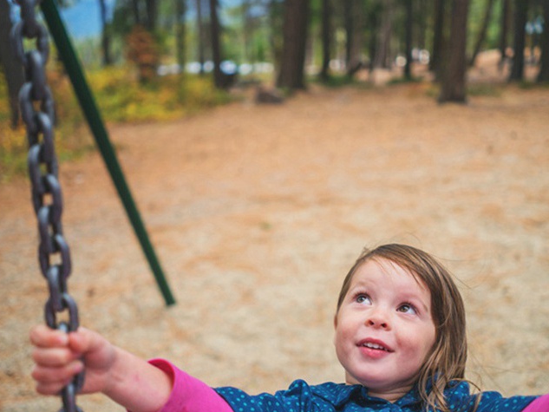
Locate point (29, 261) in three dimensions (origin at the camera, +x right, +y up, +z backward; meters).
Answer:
(-2.06, -0.47, -4.89)

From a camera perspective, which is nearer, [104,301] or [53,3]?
[53,3]

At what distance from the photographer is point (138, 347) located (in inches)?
138

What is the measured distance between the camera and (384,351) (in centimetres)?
148

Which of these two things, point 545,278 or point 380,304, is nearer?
point 380,304

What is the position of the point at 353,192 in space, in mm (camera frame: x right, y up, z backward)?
(849, 139, -6237)

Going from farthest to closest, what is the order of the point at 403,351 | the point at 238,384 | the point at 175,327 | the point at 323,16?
the point at 323,16
the point at 175,327
the point at 238,384
the point at 403,351

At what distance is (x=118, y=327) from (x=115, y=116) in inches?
351

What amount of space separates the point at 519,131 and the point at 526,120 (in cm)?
102

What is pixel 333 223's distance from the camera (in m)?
5.35

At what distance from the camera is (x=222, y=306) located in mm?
4008

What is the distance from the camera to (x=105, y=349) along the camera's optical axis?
1.13m

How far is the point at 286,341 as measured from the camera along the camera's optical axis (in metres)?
3.46

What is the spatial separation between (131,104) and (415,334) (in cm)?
1189

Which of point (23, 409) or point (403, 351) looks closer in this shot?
point (403, 351)

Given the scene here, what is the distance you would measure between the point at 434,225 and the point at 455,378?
3550 mm

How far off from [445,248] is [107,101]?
1012 cm

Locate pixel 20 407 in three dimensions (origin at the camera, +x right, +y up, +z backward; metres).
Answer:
(-1.26, -1.00, -2.87)

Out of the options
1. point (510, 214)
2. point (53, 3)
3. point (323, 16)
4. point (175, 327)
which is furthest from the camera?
point (323, 16)

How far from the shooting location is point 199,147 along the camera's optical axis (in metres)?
9.23

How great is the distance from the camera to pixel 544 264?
13.6ft

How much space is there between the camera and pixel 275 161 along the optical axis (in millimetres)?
7964

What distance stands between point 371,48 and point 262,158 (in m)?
16.1
